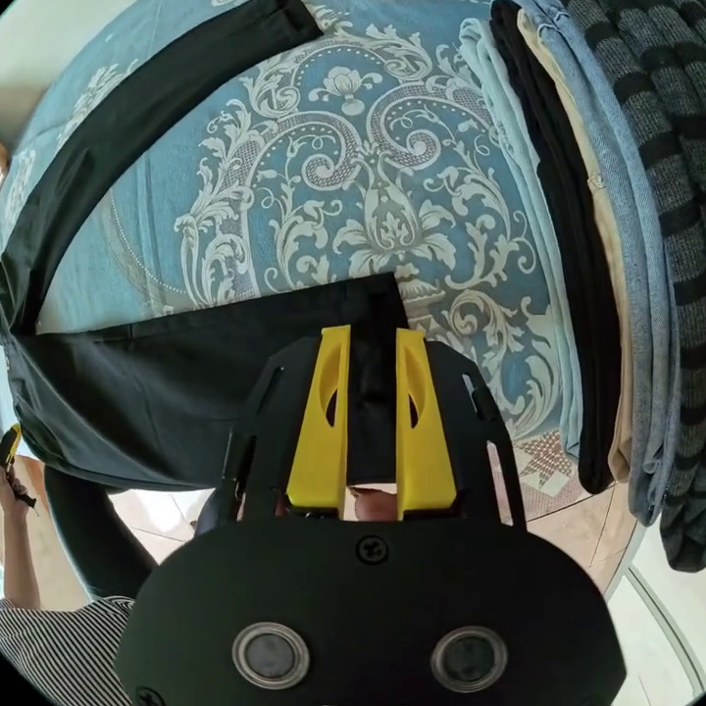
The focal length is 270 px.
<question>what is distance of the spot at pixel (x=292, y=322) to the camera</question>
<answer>22.7 centimeters</answer>
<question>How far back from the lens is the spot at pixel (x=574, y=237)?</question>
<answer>13.4 centimeters</answer>
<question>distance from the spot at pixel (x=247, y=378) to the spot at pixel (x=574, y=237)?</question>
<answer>27.9 centimeters</answer>
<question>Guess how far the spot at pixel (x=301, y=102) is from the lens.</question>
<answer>19.5 centimeters</answer>
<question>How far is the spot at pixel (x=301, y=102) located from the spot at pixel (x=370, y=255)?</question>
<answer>17.3 centimeters</answer>
